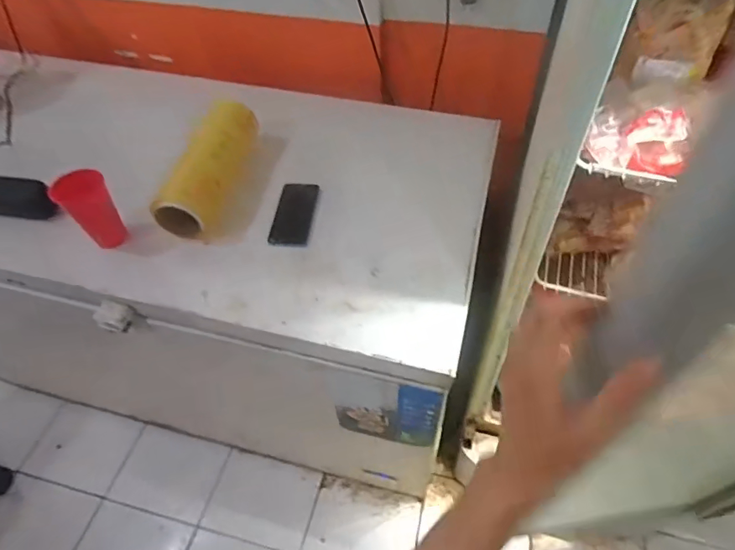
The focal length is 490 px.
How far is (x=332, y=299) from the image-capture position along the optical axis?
829mm

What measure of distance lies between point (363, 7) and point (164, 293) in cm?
74.0

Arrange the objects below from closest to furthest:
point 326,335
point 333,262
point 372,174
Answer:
point 326,335 → point 333,262 → point 372,174

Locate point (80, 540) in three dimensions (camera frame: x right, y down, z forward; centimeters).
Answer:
(-74.8, 69.4, 131.6)

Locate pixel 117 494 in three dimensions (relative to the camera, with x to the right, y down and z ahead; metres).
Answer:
(-0.683, 0.601, 1.373)

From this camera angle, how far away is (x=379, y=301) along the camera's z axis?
816 mm

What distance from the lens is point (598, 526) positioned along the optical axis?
1276 millimetres

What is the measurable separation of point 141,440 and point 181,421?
4.85 inches

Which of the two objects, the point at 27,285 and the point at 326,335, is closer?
the point at 326,335

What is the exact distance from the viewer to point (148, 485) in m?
1.385

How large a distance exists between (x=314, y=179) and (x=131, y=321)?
420 mm

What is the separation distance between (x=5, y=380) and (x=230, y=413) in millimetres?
693

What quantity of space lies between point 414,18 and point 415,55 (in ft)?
0.265

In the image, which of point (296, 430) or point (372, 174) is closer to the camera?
point (372, 174)

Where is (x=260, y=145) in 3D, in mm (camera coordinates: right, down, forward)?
(-207, -252, 946)

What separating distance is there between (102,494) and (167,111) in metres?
1.041

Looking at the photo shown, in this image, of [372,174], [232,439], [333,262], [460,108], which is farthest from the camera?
[232,439]

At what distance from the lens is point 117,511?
1356 millimetres

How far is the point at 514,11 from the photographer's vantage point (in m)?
1.002

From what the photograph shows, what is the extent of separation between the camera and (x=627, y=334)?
327 mm

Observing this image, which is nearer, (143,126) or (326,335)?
(326,335)

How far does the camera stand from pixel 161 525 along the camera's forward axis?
133.0cm

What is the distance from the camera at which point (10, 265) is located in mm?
884
